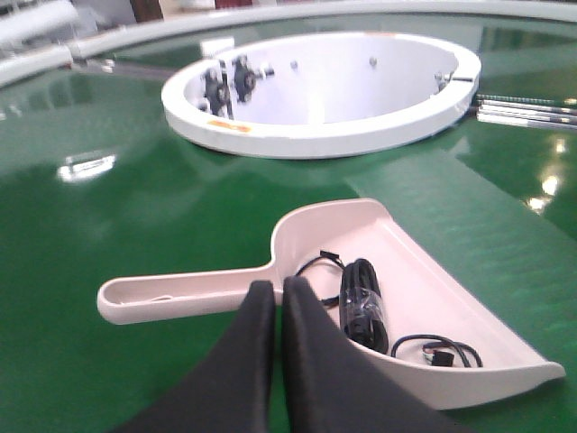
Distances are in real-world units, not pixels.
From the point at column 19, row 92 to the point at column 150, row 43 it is 487 millimetres.
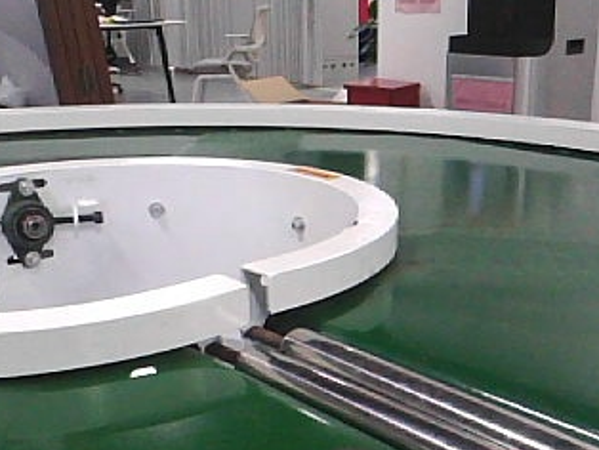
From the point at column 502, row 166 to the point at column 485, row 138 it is 229 millimetres.
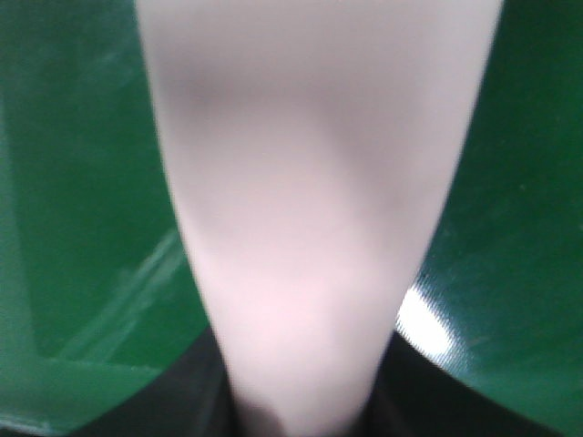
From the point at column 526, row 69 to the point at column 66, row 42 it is 134 millimetres.
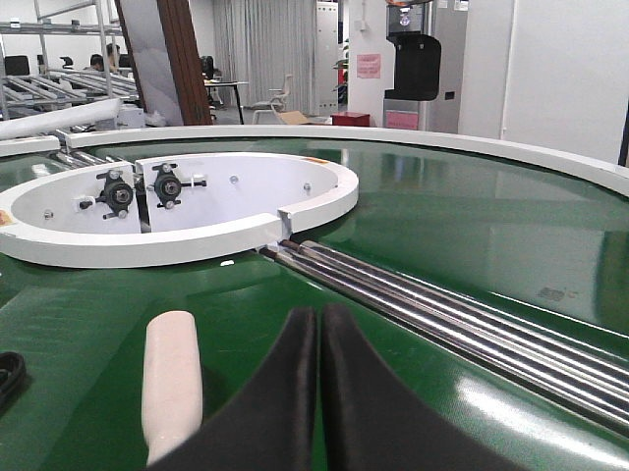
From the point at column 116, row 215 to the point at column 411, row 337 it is 799 millimetres.
